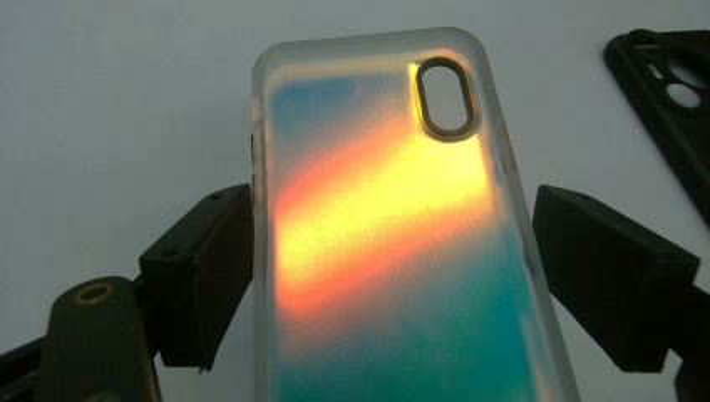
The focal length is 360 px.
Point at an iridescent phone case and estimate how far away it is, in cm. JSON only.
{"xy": [394, 226], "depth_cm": 8.5}
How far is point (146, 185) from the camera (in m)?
0.157
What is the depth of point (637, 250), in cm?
6.9
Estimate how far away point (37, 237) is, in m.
0.143
